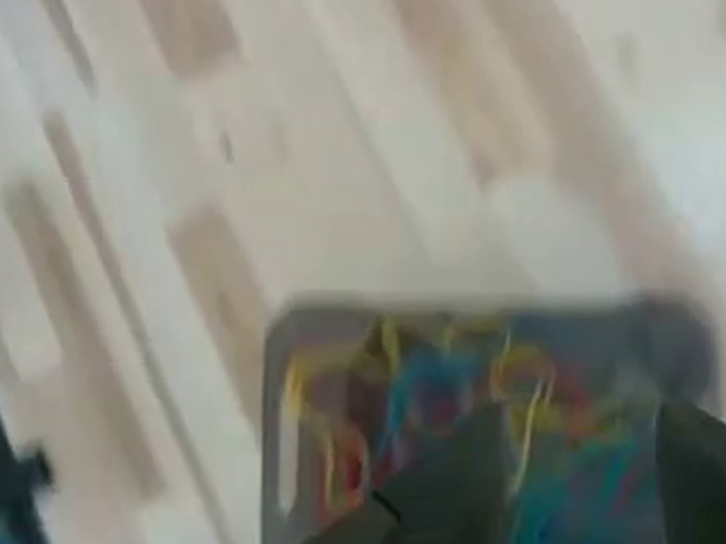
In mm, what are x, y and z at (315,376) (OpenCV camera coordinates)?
(-24, 58, 416)

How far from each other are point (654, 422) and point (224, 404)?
23.9 centimetres

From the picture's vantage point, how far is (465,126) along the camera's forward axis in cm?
40.8

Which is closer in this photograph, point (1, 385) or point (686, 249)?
point (686, 249)

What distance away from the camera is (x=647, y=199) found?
37.0 cm

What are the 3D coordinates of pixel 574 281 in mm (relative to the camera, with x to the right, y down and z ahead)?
(112, 5, 379)

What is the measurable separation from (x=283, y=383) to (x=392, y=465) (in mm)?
79

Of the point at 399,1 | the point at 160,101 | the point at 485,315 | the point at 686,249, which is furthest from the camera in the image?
the point at 160,101

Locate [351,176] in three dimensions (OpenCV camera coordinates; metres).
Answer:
(-0.004, -0.053, 0.428)

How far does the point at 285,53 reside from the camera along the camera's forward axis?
450 mm

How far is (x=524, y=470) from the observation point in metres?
0.37

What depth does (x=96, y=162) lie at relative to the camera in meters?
0.48

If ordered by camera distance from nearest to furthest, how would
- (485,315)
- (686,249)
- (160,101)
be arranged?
(686,249) < (485,315) < (160,101)

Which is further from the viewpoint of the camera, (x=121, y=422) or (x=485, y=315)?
(x=121, y=422)

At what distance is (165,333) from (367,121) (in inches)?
6.65

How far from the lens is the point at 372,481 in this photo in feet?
1.28

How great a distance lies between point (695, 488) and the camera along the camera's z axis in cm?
8.1

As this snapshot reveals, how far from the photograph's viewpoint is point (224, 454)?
17.13 inches

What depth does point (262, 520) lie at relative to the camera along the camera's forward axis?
423 mm

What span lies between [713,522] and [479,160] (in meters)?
0.34

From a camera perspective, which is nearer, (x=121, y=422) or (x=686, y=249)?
(x=686, y=249)

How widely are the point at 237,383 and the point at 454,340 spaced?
12.8cm

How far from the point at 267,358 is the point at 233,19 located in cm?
20.1
